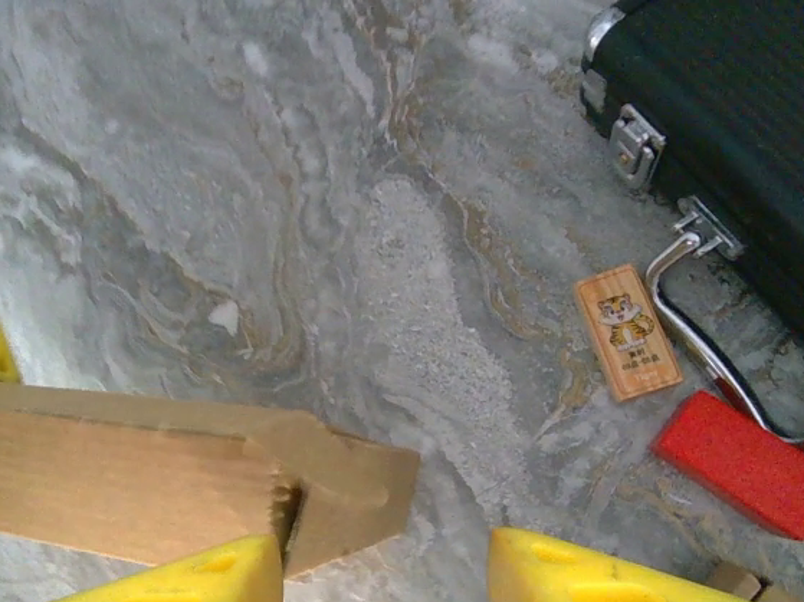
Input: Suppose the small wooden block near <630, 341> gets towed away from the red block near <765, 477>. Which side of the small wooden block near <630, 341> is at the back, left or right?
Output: right
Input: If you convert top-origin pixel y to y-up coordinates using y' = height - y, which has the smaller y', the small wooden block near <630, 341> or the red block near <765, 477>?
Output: the red block
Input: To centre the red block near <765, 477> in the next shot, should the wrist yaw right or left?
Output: right
